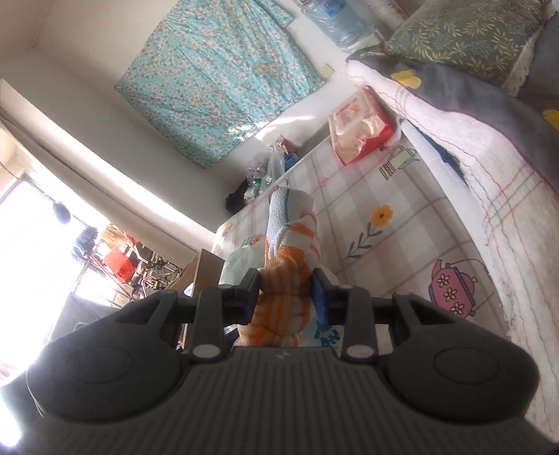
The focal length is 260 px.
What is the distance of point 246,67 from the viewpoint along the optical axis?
5.333 feet

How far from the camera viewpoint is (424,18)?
12.36 inches

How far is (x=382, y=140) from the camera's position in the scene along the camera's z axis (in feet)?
1.40

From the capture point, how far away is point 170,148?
78.42 inches

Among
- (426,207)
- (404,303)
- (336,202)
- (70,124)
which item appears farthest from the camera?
(70,124)

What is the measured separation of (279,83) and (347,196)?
5.118 feet

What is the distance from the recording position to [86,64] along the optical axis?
1465 mm

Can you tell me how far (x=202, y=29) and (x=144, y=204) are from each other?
1.31 m

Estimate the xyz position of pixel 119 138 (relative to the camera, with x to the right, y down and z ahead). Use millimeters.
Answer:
(-1227, -567, 1628)

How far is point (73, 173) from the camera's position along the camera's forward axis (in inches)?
57.72

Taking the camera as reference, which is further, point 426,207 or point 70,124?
point 70,124

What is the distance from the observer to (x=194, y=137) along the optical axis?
6.355 feet

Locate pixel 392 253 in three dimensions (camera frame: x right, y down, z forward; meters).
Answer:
(0.136, 0.049, 0.306)

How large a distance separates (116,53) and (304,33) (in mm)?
1455

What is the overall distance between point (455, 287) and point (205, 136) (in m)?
2.01

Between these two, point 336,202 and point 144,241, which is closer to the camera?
point 336,202

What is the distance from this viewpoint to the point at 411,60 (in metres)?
0.34

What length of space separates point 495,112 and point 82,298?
3067 millimetres

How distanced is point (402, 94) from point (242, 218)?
1.897ft

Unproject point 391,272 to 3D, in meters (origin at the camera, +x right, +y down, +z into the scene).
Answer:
(0.130, 0.071, 0.292)

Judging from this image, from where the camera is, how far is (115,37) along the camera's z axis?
1.37m

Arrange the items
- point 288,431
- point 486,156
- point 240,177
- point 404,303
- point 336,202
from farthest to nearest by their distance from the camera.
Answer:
point 240,177
point 336,202
point 486,156
point 404,303
point 288,431

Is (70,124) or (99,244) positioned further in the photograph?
(99,244)
